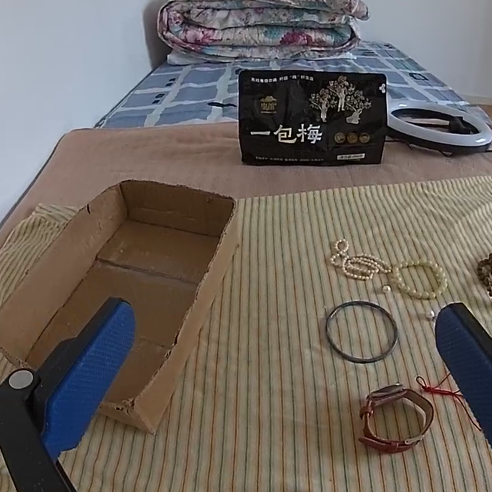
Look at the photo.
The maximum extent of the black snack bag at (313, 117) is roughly 23.5 cm.
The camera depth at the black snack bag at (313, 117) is 55.9 cm.
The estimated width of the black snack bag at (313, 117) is 14.8 cm.
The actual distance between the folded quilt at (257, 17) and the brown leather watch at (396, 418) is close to 122.8 cm.
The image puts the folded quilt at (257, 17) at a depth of 115.2 cm.
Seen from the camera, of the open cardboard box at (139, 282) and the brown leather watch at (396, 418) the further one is the open cardboard box.
